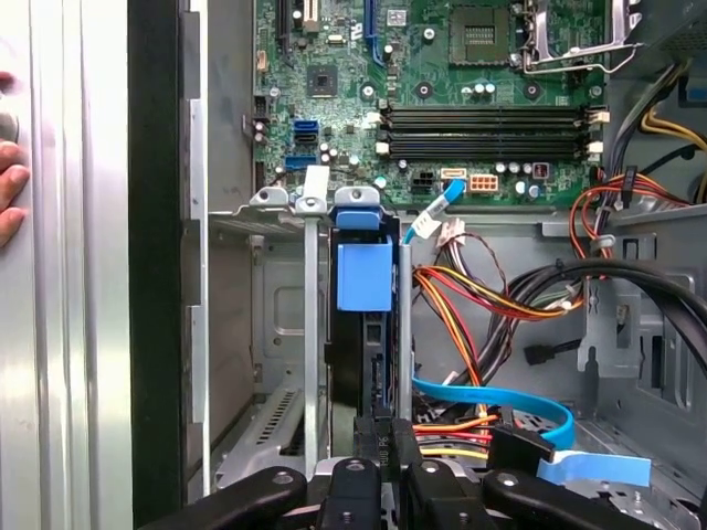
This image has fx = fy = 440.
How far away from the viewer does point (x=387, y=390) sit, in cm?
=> 17.9 cm
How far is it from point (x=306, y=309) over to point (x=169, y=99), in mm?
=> 92 mm
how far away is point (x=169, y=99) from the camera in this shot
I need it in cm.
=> 15.5 cm
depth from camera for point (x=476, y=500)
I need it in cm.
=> 9.3 cm
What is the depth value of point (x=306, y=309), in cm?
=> 17.5 cm
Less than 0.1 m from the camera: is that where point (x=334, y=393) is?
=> No
